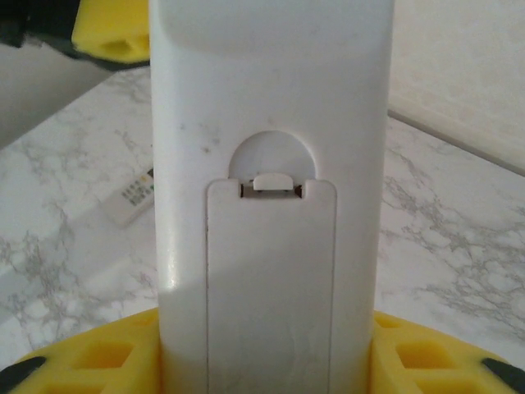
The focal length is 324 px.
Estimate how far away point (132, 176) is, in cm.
55.2
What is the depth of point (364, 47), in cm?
6.1
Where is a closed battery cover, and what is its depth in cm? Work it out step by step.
Location: (271, 287)
Edges: (206, 286), (332, 286)
Apparent size = 332 - 206 = 126 px
Physical size ≈ 2.5 cm
Distance = focal length * physical size / apparent size = 324 * 2.5 / 126 = 6.4 cm
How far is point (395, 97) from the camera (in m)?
0.587
